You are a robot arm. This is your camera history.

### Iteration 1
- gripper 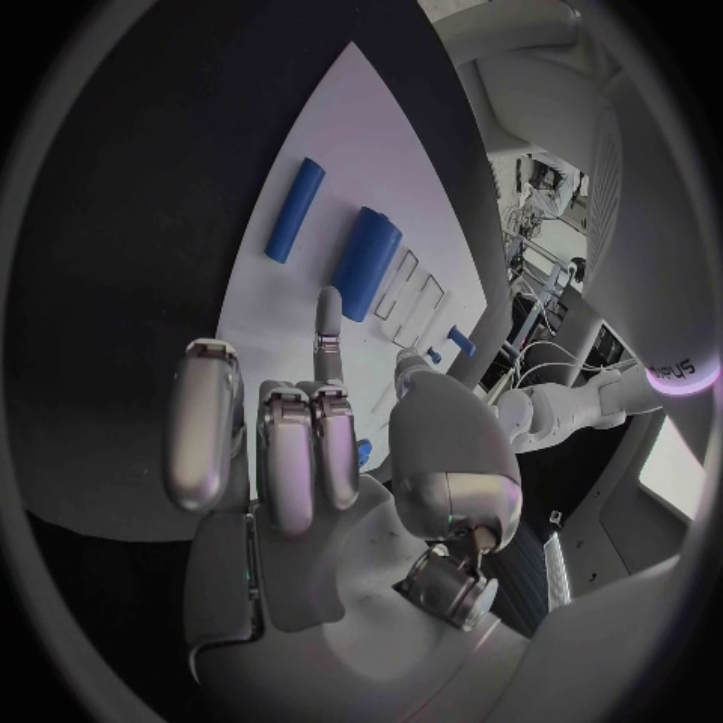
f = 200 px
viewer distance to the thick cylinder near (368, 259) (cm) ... 12.3
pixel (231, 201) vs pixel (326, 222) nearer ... pixel (231, 201)

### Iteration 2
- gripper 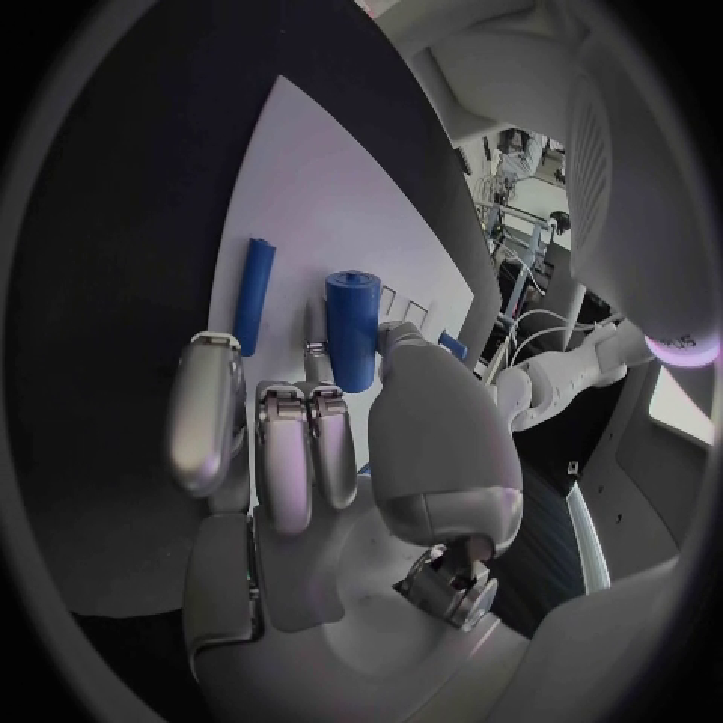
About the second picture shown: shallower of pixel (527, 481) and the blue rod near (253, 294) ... blue rod near (253, 294)
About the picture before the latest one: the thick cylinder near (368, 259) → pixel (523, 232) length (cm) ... 282.9
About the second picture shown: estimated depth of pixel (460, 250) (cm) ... 24.6
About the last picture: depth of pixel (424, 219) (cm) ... 17.2
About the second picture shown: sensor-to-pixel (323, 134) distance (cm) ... 8.7
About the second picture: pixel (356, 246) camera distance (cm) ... 13.6
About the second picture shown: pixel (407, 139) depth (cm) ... 12.3
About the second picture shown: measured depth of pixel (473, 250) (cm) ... 27.7
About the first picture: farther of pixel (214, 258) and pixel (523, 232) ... pixel (523, 232)
